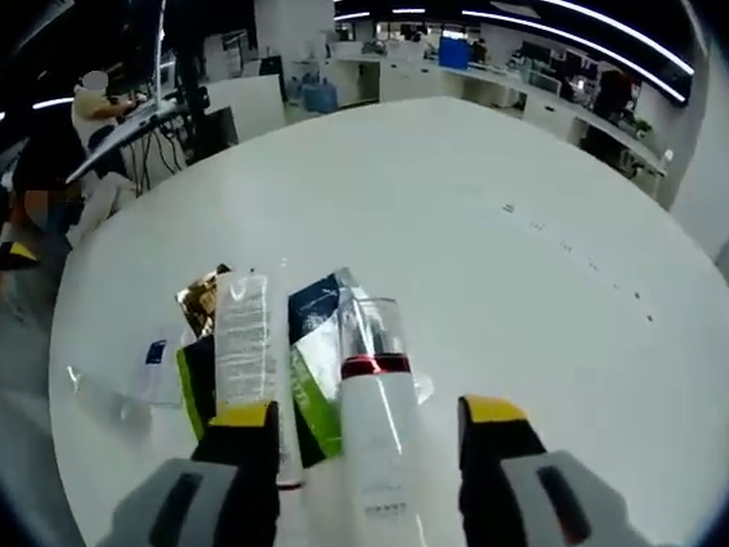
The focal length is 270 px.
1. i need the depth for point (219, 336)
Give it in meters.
0.152 m
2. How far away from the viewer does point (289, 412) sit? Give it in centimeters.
12.6 cm
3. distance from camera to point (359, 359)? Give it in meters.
0.135 m
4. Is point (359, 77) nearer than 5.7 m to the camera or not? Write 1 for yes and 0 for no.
1
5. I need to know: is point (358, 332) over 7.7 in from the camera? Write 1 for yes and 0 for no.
0
